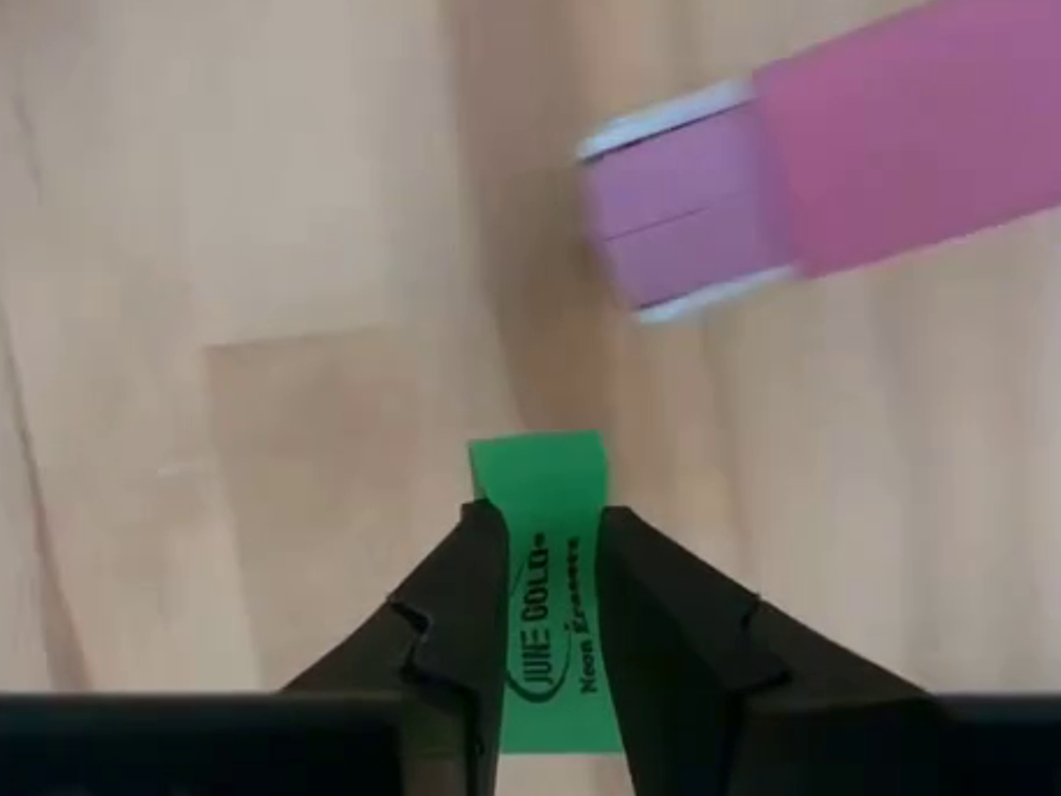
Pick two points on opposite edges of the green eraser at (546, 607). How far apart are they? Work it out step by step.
Physical span ~ 4.4 cm
Endpoints: (536, 432), (555, 752)
Apparent span = sqrt((555 - 536)**2 + (752 - 432)**2) = 321 px
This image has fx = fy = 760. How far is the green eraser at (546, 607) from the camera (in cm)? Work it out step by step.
Distance = focal length * physical span / apparent span = 760 * 4.4 / 321 = 10.4 cm
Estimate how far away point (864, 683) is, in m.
0.06
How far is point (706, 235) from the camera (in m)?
0.12
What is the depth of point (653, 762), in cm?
8.2
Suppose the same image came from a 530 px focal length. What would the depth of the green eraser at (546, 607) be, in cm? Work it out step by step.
Distance = focal length * physical span / apparent span = 530 * 4.4 / 321 = 7.3 cm
